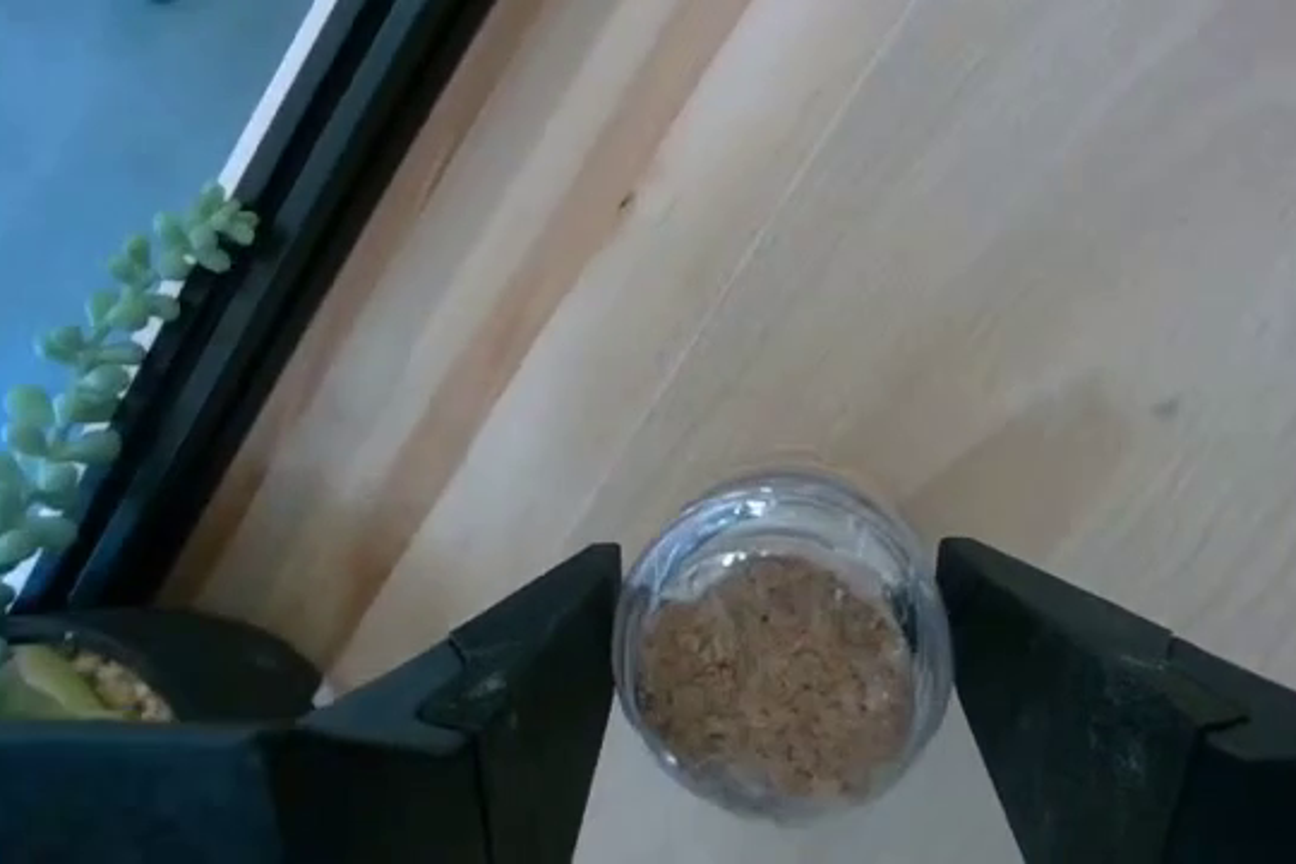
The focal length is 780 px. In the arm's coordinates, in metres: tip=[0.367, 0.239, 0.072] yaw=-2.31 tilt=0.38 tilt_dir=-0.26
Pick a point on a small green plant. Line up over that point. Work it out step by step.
Small green plant: at (75, 481)
Spot straight below the gripper: (775, 573)
Offset right in the image ~ -0.175 m
Offset up in the image ~ 0.007 m
Image right, in the arm's axes = (cos(yaw), sin(yaw)) = (cos(-2.31), sin(-2.31)) = (-0.674, -0.739)
Image up, in the arm's axes = (-sin(yaw), cos(yaw)) = (0.739, -0.674)
Move = offset right * image right + offset up * image up = -0.175 * (-0.674, -0.739) + 0.007 * (0.739, -0.674) = (0.123, 0.125) m
Goal = tip + move = (0.367, 0.239) + (0.123, 0.125) = (0.490, 0.364) m
Distance to move = sqrt(0.123**2 + 0.125**2) = 0.175 m
Lined up before moving (within 0.02 m)? 0.175 >= 0.02, so no
